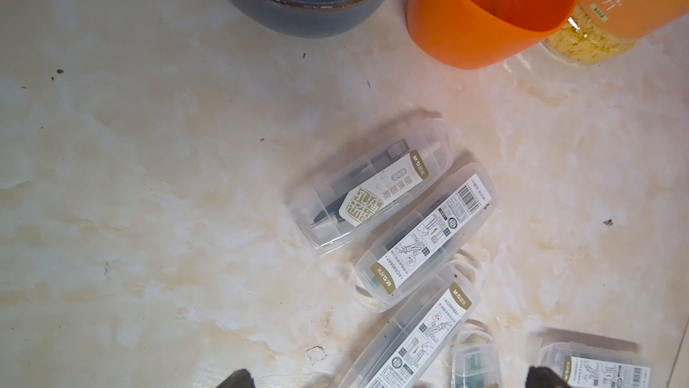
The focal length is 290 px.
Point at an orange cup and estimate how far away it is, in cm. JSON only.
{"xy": [475, 17], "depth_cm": 17.0}
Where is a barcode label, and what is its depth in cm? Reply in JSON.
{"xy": [466, 194], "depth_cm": 22.9}
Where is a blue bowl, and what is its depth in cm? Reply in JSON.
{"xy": [313, 6], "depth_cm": 14.9}
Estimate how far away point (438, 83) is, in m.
0.24
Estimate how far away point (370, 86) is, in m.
0.23
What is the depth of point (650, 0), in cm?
20.1
